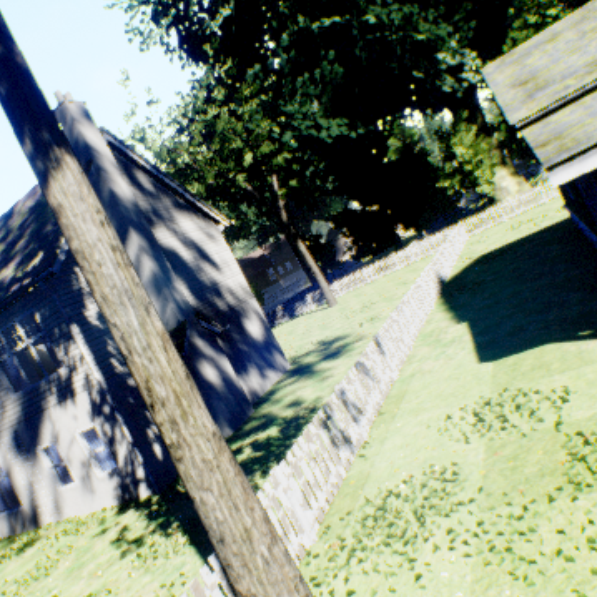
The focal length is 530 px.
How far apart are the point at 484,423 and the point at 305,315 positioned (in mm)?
33369

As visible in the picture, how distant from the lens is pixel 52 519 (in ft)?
53.8

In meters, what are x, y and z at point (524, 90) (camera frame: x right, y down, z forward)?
(5.42, -5.09, 14.41)

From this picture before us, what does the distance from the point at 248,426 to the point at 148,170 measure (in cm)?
1022

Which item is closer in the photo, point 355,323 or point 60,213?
point 60,213

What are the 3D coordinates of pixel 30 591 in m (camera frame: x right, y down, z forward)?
(-6.30, 6.90, 11.42)

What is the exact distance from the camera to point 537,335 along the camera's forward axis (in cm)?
1299

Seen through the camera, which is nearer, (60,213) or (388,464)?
(60,213)

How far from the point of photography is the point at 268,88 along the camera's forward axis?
35.7 metres

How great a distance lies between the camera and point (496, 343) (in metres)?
13.8

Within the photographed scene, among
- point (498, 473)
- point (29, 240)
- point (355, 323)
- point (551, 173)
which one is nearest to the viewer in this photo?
point (498, 473)

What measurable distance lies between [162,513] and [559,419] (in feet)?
29.0

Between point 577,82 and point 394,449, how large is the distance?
29.2 ft

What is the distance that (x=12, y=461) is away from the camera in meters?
16.4

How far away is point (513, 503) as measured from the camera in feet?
23.4

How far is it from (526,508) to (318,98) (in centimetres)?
3574

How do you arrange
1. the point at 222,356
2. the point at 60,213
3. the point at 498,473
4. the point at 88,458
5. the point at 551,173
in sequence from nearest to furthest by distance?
the point at 60,213, the point at 498,473, the point at 551,173, the point at 88,458, the point at 222,356

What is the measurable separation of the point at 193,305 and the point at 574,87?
12677 millimetres

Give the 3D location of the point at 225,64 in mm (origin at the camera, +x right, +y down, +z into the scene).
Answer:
(-5521, -16772, 38633)

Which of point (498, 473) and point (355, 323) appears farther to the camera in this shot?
point (355, 323)

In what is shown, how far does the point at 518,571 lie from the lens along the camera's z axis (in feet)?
19.4

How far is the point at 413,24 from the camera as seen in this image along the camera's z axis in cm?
3456

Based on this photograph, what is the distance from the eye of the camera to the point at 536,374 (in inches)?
425
